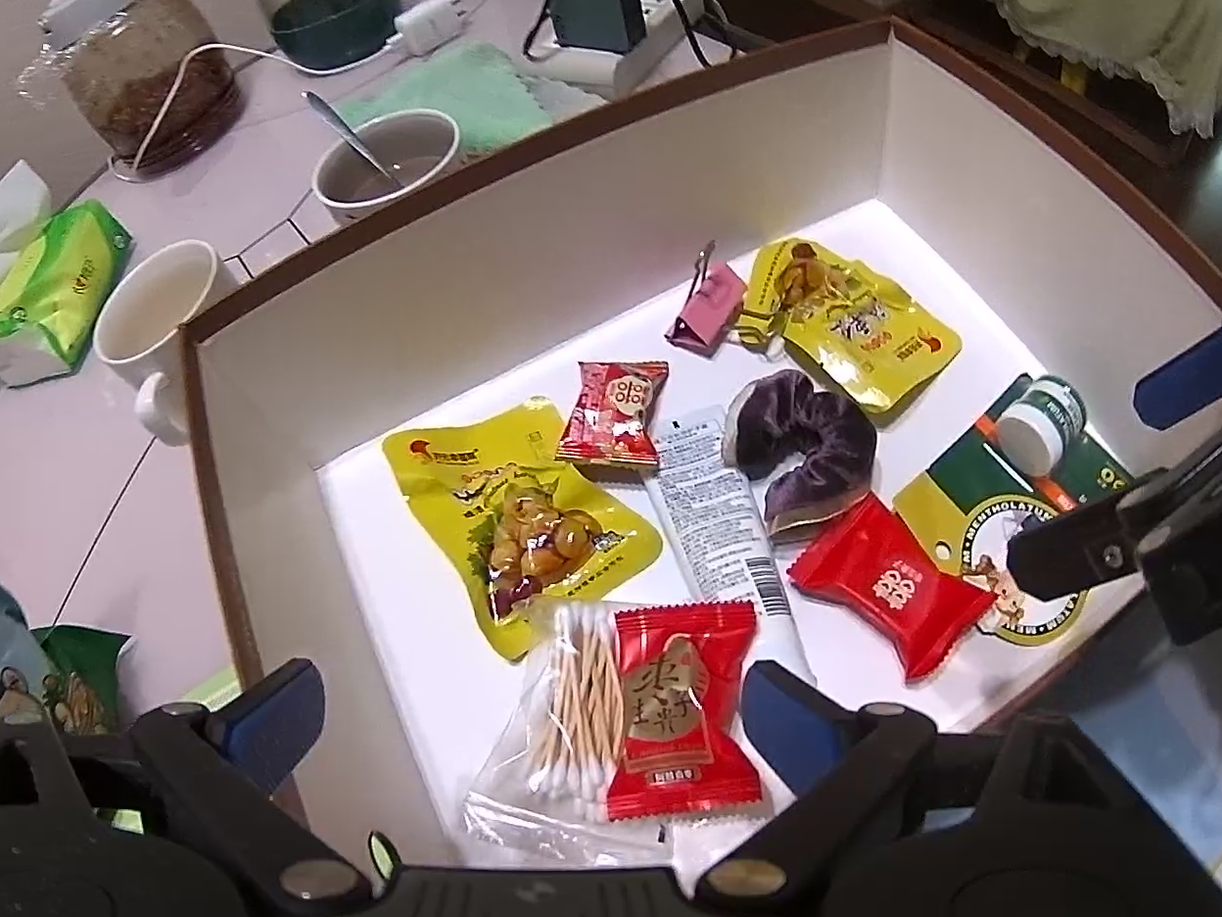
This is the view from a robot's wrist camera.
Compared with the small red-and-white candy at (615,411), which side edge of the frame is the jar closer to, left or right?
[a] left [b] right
a
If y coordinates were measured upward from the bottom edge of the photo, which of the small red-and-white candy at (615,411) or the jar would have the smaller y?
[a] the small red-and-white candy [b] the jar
a
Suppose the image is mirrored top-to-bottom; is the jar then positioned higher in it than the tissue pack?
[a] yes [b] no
b
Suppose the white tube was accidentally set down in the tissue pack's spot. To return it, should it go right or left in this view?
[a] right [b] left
a
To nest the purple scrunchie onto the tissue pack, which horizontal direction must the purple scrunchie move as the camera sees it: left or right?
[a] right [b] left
b
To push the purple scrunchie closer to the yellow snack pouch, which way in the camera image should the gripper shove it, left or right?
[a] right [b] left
b
